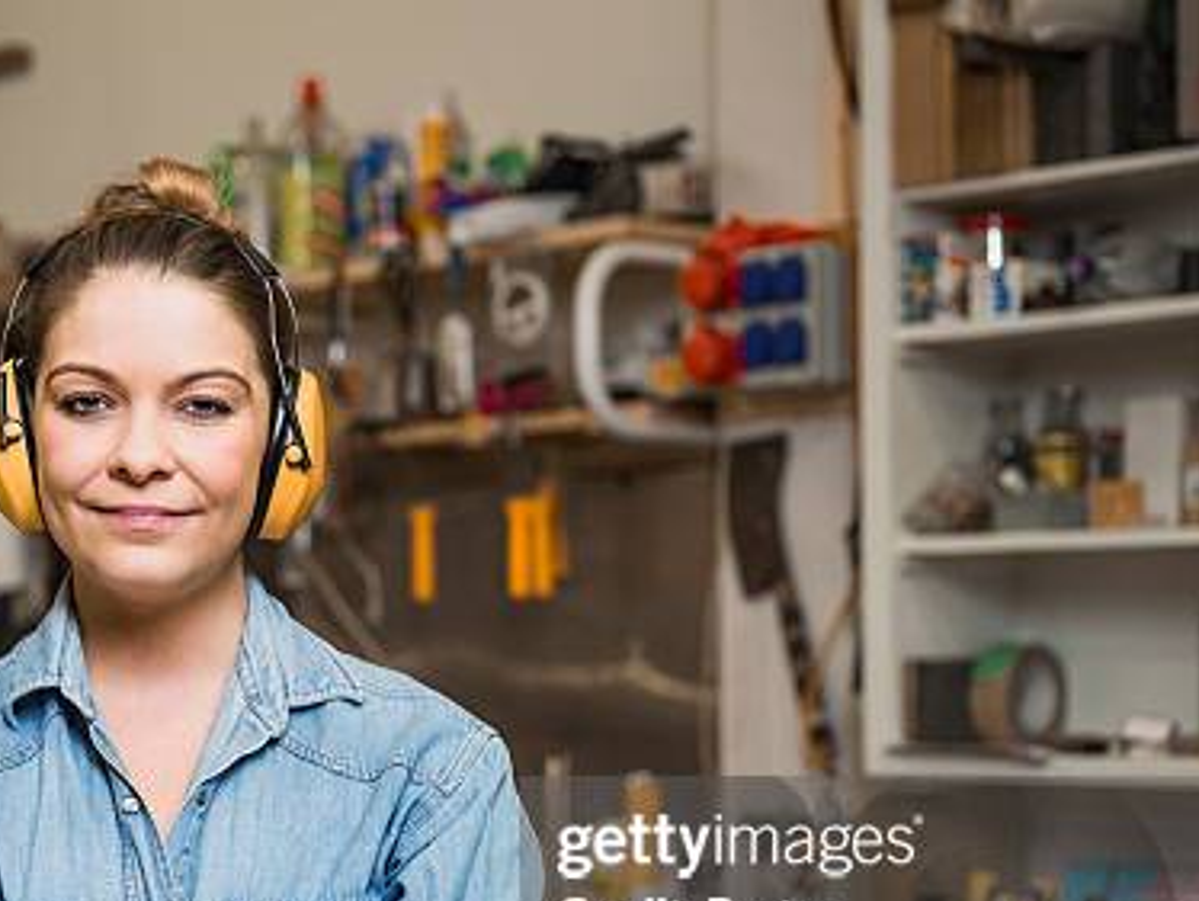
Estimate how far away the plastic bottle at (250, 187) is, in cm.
457.8
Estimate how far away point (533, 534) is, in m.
4.242
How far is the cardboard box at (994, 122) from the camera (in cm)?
353.5
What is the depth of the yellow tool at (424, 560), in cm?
443.0
